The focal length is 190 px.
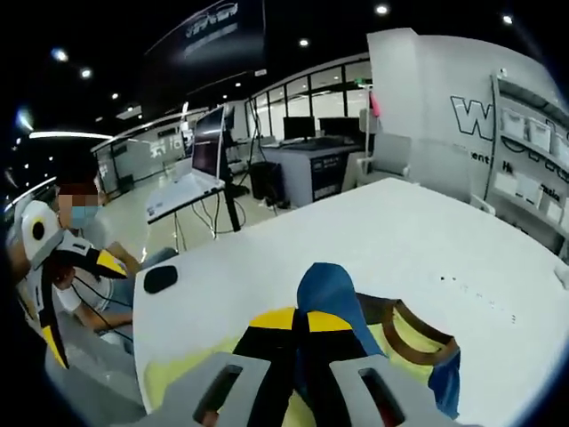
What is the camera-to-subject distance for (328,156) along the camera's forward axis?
2.119 m

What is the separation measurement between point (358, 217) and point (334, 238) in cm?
14.2

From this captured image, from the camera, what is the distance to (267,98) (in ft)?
16.185

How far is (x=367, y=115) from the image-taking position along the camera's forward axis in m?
2.033

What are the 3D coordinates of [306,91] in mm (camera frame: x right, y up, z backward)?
(275, 3159, -3727)

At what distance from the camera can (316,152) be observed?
202.8 cm

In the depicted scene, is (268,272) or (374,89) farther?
(374,89)

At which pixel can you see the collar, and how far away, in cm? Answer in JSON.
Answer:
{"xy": [418, 336], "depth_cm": 19.5}

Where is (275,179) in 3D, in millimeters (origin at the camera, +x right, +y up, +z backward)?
(-267, 588, -2511)

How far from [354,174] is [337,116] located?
73.67 inches

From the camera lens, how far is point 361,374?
0.156 feet

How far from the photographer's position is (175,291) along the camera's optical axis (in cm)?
33.0

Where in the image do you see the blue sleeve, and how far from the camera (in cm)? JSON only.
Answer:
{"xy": [327, 286], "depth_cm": 11.7}

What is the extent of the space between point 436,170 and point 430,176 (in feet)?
0.229

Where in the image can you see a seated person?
(71, 267)

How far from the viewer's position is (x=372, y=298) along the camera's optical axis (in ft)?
0.938

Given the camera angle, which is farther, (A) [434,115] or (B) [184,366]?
(A) [434,115]

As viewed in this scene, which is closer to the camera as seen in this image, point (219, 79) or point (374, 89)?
point (219, 79)

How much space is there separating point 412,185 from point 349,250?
66.3 cm

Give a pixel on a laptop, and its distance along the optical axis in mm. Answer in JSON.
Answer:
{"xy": [191, 182], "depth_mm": 600}

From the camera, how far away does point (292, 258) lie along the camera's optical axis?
0.415 metres
